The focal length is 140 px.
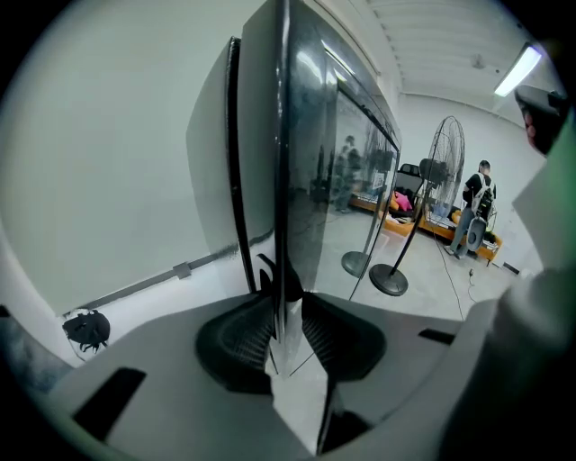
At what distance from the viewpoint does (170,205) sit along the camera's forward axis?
18.66 inches

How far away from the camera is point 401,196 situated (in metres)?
1.697

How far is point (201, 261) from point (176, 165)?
53.7 cm

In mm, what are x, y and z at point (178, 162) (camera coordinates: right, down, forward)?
(-444, -264, 424)

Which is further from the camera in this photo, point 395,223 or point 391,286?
point 395,223

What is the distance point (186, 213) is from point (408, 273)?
6.527 feet

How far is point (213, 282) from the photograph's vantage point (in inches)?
25.76

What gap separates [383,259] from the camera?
4.345 ft

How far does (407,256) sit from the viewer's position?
1.422 m

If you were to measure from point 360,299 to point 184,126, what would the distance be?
4.917ft

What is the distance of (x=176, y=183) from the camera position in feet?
1.491

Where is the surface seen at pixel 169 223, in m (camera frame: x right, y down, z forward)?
(-0.543, -0.019, 0.499)

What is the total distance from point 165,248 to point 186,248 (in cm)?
11.0

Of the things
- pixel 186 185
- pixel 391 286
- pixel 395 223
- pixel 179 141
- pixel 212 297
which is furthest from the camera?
pixel 395 223

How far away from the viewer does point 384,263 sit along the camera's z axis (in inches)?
50.21

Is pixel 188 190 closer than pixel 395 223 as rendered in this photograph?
Yes

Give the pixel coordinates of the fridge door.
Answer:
[301, 181]

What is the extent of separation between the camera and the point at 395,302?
896mm
